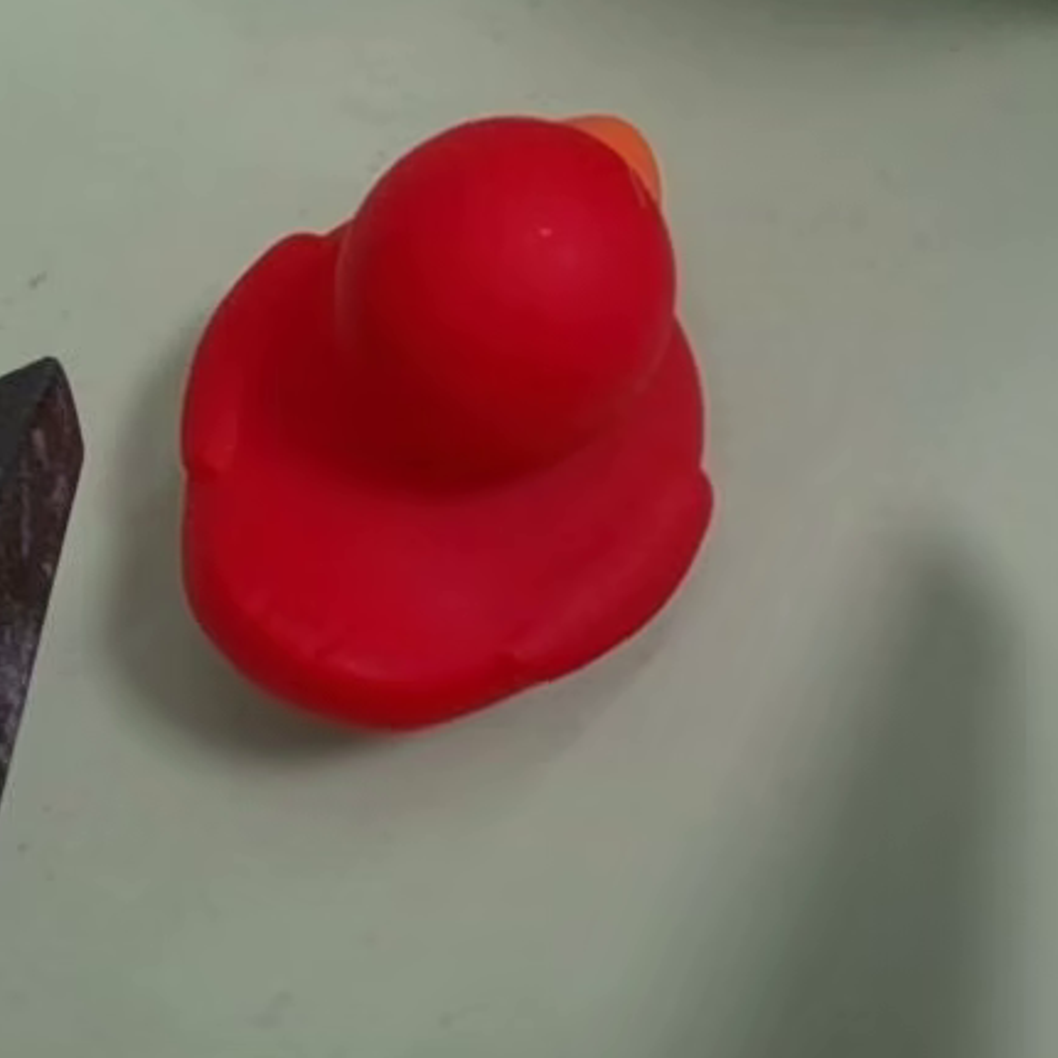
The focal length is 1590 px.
Operator: How about the small red toy, does it exceed 0.06 m across? Yes or no?
Robot: No
